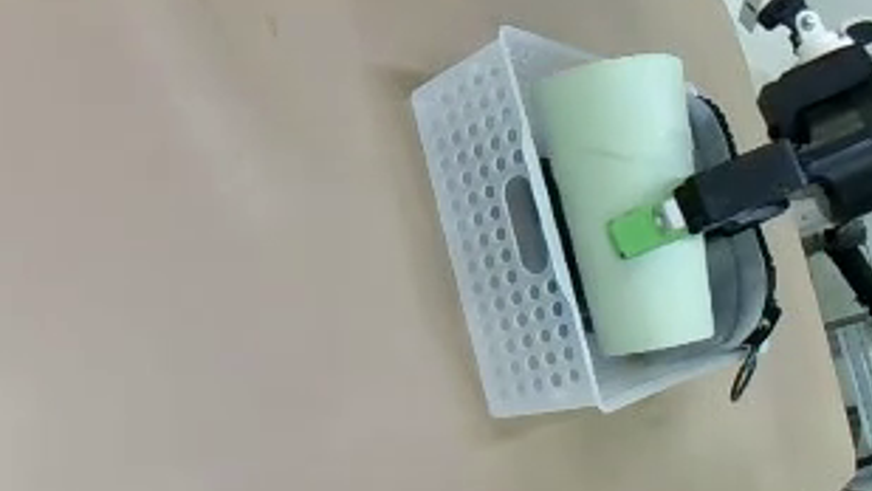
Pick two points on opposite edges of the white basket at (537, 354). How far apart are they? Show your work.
Real span: about 20.8 cm
Edges: (461, 62), (625, 405)
Span in the image = sqrt((625 - 461)^2 + (405 - 62)^2) = 380 px
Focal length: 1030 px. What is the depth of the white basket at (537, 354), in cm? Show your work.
Distance from the camera = focal length * real span / span in the image = 1030 * 20.8 / 380 = 56.4 cm
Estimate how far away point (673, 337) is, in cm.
55.1
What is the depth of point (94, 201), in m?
0.382
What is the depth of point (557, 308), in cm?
52.5
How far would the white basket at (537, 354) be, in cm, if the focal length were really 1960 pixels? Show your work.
Distance from the camera = focal length * real span / span in the image = 1960 * 20.8 / 380 = 107.3 cm
